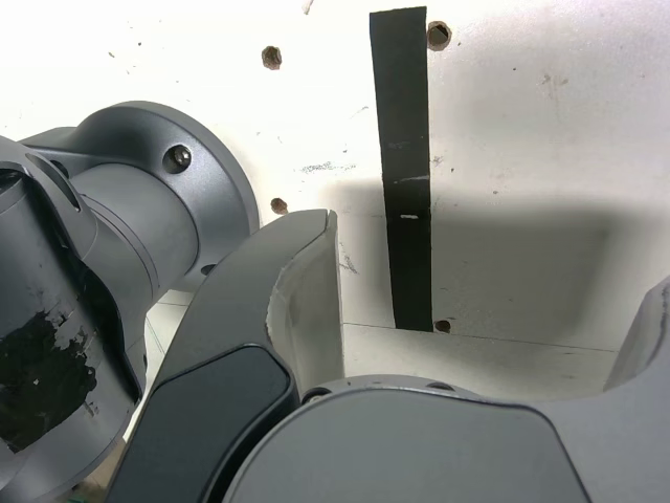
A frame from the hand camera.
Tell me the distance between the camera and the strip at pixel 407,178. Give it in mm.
173
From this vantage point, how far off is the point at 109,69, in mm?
185
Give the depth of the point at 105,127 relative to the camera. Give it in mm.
181
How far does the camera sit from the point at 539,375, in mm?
212
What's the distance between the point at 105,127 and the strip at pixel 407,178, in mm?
136
